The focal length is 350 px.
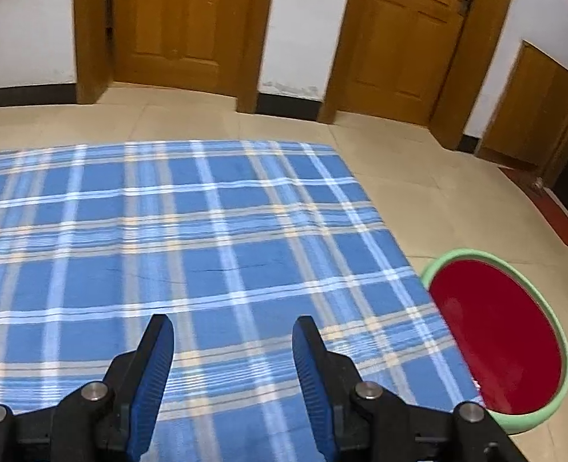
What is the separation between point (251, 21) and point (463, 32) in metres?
1.370

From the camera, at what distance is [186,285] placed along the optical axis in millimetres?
280

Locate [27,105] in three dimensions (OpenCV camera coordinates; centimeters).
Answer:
(-145.3, -74.4, 153.8)

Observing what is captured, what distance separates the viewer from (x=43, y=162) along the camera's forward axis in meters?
0.357

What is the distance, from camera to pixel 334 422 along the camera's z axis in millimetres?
72

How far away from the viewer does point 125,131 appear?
147.4cm

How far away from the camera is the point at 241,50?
1735 mm

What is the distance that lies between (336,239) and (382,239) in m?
0.057

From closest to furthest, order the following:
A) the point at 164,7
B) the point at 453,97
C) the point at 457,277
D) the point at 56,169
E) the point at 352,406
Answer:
1. the point at 352,406
2. the point at 56,169
3. the point at 457,277
4. the point at 164,7
5. the point at 453,97

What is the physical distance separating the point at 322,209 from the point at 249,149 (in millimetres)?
138

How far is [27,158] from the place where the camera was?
35.6 cm

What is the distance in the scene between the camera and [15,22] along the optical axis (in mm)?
1188

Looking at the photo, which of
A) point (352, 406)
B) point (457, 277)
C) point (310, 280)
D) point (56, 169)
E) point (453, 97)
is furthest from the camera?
point (453, 97)

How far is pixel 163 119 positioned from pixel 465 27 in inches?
75.90

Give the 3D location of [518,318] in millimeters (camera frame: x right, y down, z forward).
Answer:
(351, 125, 424)

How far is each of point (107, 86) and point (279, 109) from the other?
3.463ft

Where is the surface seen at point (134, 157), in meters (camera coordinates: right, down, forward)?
(-0.181, -0.091, 0.396)

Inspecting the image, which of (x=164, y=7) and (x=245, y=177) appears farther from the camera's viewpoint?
(x=164, y=7)

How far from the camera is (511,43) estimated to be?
62.42 inches

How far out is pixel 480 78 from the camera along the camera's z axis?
1.753 m

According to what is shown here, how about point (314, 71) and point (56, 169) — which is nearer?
point (56, 169)

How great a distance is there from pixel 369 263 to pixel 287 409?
0.173 meters

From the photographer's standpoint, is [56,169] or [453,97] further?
[453,97]
